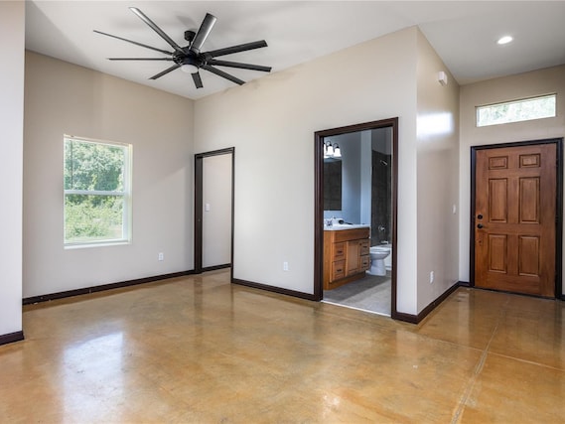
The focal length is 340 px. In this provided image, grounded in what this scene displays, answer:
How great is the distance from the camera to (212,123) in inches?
208

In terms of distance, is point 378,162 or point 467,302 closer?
point 467,302

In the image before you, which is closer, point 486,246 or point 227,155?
point 486,246

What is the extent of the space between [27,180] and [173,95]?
237 cm

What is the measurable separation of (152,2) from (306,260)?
302 centimetres

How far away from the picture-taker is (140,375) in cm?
224

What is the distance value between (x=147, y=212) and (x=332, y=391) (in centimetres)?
388

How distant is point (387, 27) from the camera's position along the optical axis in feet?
10.8

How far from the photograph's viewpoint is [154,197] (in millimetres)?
5079

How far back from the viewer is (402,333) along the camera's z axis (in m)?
3.02

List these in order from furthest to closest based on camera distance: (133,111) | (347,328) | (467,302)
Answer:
(133,111)
(467,302)
(347,328)

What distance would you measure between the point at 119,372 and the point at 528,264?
4769 mm

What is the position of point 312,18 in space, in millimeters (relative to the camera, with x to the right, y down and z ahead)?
(278, -1807, 3165)

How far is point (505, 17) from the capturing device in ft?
10.2

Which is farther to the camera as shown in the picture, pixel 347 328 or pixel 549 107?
pixel 549 107

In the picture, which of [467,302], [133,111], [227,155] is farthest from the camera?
[227,155]

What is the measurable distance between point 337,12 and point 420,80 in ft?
3.47

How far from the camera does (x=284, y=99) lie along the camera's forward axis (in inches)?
170

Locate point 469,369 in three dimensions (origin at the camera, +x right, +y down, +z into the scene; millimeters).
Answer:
(1295, 1095, 2348)

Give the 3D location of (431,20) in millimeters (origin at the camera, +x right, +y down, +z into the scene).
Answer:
(1388, -1786, 3156)

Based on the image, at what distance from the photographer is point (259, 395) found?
201 cm

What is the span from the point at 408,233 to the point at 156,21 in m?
3.15

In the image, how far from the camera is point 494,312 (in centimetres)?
365
